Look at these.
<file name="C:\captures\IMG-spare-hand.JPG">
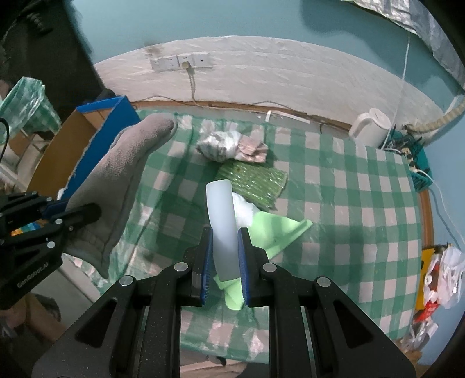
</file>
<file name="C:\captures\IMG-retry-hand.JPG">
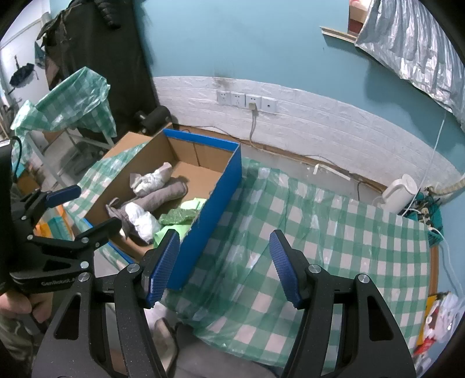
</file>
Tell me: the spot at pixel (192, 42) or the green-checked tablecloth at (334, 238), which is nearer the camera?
the green-checked tablecloth at (334, 238)
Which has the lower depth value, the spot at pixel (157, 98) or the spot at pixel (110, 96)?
the spot at pixel (110, 96)
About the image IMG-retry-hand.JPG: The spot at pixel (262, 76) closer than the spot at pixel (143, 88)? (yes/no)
yes
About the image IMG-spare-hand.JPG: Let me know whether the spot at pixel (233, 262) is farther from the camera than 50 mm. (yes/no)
yes
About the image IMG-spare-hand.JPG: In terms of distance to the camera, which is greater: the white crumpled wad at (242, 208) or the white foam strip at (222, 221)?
the white crumpled wad
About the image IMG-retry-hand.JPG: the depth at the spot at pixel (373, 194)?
roughly 772 mm
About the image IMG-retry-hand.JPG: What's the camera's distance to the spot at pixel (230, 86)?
roughly 825 mm
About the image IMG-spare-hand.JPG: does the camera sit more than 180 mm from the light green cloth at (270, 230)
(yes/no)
yes
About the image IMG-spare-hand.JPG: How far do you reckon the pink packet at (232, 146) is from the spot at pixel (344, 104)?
roughly 753 mm
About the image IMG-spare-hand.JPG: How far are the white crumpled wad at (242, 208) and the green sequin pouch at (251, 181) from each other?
roughly 59 mm
